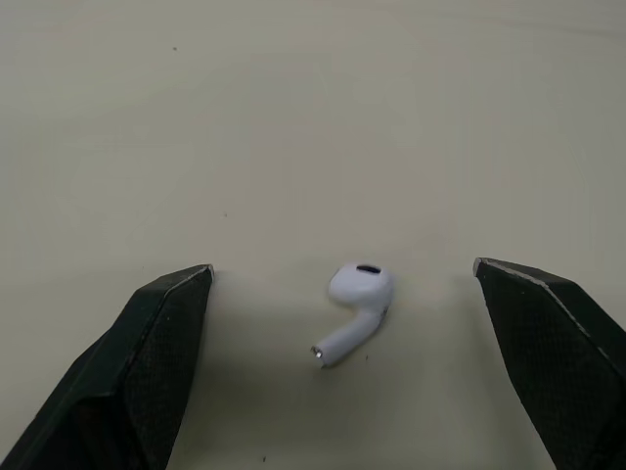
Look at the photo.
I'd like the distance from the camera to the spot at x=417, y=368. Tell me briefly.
About 100 millimetres.
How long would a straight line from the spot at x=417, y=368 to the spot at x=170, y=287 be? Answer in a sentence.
It comes to 65 millimetres.
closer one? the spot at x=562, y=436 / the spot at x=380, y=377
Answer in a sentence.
It looks like the spot at x=562, y=436 is nearer.
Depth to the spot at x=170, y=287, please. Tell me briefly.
Looks like 77 millimetres.
